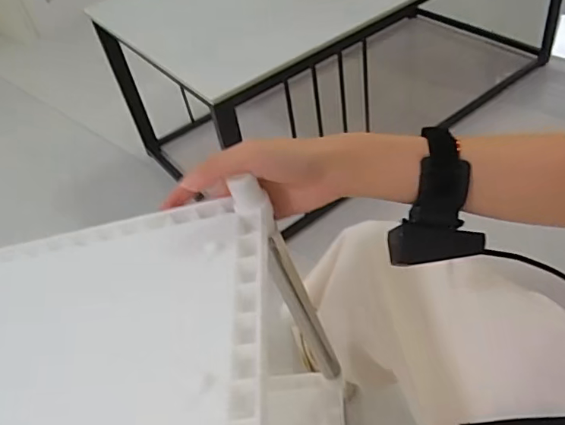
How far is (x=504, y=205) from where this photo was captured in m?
0.360

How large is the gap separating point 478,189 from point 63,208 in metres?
1.431

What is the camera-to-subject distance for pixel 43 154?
1.527 m

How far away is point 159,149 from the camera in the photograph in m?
1.517

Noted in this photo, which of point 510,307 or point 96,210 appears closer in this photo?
point 510,307

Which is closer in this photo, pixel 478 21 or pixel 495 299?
pixel 495 299

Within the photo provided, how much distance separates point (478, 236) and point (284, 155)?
16.3 cm

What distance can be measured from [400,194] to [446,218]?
40 millimetres

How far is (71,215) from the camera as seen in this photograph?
1.565m

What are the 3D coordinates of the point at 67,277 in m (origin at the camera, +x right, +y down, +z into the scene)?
(-0.164, 0.048, 0.407)

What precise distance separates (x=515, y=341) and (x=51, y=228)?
1.386 m

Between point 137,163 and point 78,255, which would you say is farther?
point 137,163

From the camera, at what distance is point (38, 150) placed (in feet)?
5.015

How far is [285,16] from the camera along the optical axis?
117.1 centimetres

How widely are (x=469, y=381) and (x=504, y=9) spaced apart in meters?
1.815

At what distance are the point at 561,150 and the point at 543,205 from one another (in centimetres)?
4.2

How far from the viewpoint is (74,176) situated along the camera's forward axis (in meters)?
1.562

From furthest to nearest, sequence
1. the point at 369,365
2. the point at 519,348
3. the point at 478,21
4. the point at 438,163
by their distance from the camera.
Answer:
the point at 478,21
the point at 369,365
the point at 519,348
the point at 438,163

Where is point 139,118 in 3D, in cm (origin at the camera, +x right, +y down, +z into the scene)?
(-38.8, -25.7, 140.6)

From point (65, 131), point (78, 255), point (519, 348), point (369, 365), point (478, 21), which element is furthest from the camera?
point (478, 21)

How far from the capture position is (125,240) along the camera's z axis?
1.305 feet

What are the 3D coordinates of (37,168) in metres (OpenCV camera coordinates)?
(-0.709, -0.132, 1.526)

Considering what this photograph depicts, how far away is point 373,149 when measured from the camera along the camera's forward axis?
368mm
